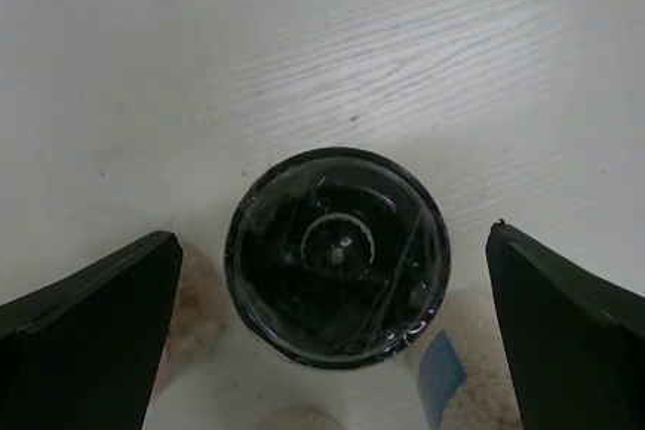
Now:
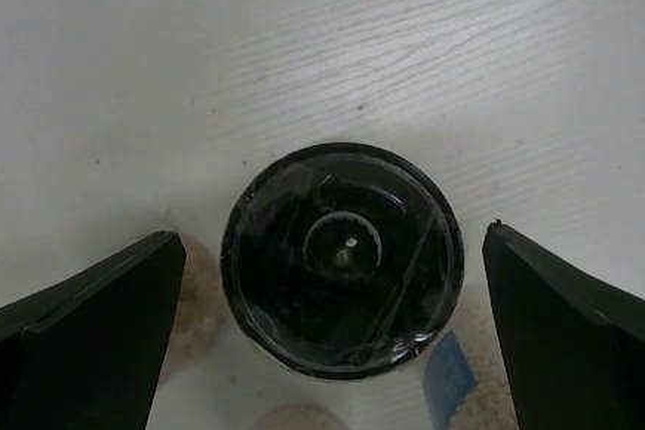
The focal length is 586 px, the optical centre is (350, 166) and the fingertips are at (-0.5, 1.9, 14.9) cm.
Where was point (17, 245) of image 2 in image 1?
[24, 255]
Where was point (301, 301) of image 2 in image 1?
[300, 296]
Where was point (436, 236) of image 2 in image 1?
[424, 233]
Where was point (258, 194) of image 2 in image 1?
[259, 197]
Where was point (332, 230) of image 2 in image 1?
[327, 230]
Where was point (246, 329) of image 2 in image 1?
[249, 323]
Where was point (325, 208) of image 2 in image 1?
[321, 209]
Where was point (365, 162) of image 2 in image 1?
[358, 165]
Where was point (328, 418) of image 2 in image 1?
[326, 420]
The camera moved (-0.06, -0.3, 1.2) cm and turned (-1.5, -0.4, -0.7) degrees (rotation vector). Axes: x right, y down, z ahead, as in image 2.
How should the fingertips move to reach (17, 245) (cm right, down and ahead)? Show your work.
Match in image 1: (24, 255)
Lens distortion: small
Corrected for the turn = (24, 255) rotated by (1.5, 0.4, 0.7) degrees = (30, 235)
Disparity in x = 30 - 17 = 13 px
Pixels from centre = 30 - 350 = -320 px
Depth = (focal length * move right - pixels from centre * move ahead) / disparity = (586 * (-0.06) - (-320) * 1.2) / 13 = (-35.16 - (-384)) / 13 = 348.84 / 13 = 26.8 cm
Right of the camera ~ -15.5 cm
Down from the camera ~ 3.6 cm
From the fingertips = (right, down, depth) - fingertips = (-15.5, 3.6, 26.8) - (-0.5, 1.9, 14.9) = (-15.0, 1.7, 11.9) cm
Is that point where the fingertips would close? no
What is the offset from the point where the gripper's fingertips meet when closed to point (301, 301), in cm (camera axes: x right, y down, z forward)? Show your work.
Match in image 1: (300, 296)
Lens distortion: small
Corrected for the turn = (300, 296) rotated by (1.5, 0.4, 0.7) degrees = (303, 279)
Disparity in y = 279 - 301 = -22 px
Pixels from centre = 279 - 166 = 113 px
Depth = (focal length * move down - pixels from centre * move ahead) / disparity = (586 * (-0.3) - 113 * 1.2) / (-22) = (-175.8 - 135.6) / (-22) = -311.4 / (-22) = 14.2 cm
Right of the camera = (x - centre x) * depth / focal length = (301 - 350) * 14.2 / 586 = -1.2 cm
Down from the camera = (y - centre y) * depth / focal length = (301 - 166) * 14.2 / 586 = 3.3 cm
From the fingertips = (right, down, depth) - fingertips = (-1.2, 3.3, 14.2) - (-0.5, 1.9, 14.9) = (-0.7, 1.4, -0.7) cm
Is that point where the fingertips would close? yes
